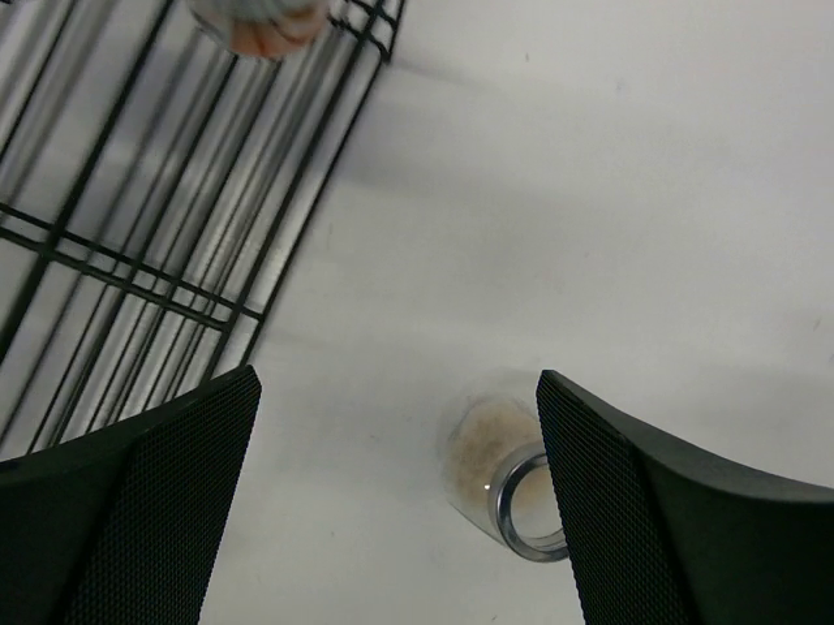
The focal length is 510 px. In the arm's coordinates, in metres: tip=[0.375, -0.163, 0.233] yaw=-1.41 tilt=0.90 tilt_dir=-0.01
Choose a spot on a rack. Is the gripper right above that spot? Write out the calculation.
Rack: at (170, 163)
Spot straight below the gripper: (345, 338)
Error right in the image ≈ -0.120 m
Error up in the image ≈ 0.120 m
Image right, in the arm's axes = (cos(yaw), sin(yaw)) = (cos(-1.41), sin(-1.41)) = (0.160, -0.987)
Image up, in the arm's axes = (-sin(yaw), cos(yaw)) = (0.987, 0.160)
Move = error right × image right + error up × image up = -0.120 × (0.160, -0.987) + 0.120 × (0.987, 0.160) = (0.099, 0.138) m
Target = tip + move = (0.375, -0.163) + (0.099, 0.138) = (0.474, -0.025) m
Length of the move = √(0.099² + 0.138²) = 0.170 m
Lined up (within 0.02 m)? 0.170 ≥ 0.02, so no
